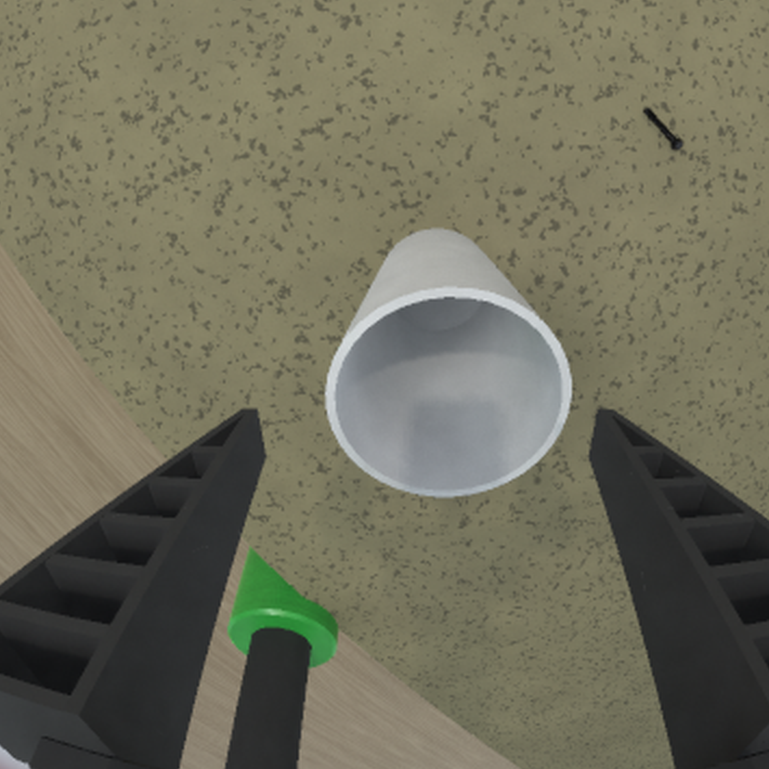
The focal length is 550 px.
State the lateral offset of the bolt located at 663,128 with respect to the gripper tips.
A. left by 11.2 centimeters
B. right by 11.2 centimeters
B
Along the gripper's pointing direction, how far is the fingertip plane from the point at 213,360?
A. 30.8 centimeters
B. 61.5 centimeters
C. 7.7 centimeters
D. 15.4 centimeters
D
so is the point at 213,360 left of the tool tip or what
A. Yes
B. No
A
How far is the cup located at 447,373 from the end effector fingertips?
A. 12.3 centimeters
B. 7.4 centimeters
A
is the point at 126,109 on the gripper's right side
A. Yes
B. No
B
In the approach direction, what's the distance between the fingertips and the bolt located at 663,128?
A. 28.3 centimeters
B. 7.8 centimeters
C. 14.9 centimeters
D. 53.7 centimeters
C
